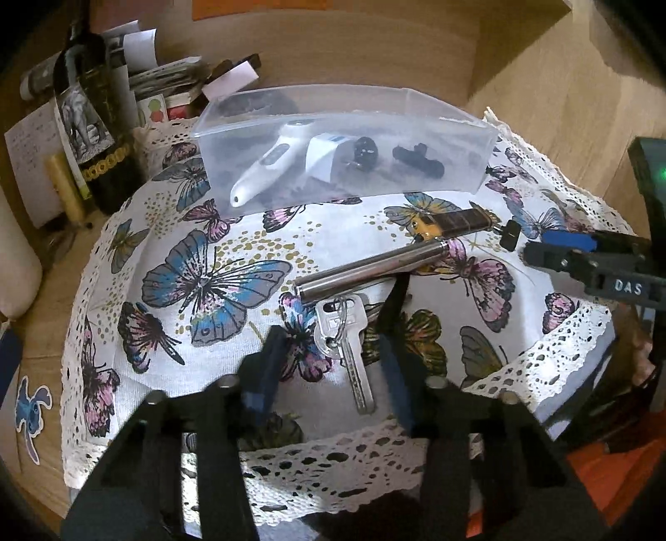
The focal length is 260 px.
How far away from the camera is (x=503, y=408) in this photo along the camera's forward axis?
0.058m

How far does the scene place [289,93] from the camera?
24.5 centimetres

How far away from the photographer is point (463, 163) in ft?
0.667

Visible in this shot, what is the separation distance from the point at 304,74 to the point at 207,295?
0.377m

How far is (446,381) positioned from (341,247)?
0.111m

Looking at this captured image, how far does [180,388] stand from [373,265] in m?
0.123

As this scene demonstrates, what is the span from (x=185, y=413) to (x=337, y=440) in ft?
0.203

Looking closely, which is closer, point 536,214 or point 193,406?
point 193,406

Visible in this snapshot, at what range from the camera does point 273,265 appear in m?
0.154

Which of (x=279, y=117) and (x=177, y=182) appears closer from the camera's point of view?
(x=279, y=117)

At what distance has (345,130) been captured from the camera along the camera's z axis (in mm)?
154

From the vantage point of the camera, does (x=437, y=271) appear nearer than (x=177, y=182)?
Yes

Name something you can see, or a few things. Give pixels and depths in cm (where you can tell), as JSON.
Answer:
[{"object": "clear plastic box", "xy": [466, 174]}, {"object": "dark brown lighter", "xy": [454, 220], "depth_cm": 18.0}, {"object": "steel tube", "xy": [375, 266], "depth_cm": 14.4}, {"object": "dark wine bottle", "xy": [96, 137]}, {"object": "white thermometer", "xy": [267, 166], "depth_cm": 15.9}]

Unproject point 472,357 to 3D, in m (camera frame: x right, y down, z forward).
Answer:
(0.075, 0.048, 0.117)

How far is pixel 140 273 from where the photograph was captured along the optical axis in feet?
0.454

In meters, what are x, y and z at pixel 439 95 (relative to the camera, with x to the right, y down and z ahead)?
(0.214, -0.350, 0.399)

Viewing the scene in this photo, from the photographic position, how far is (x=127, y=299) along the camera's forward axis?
118mm

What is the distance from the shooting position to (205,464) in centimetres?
4.2
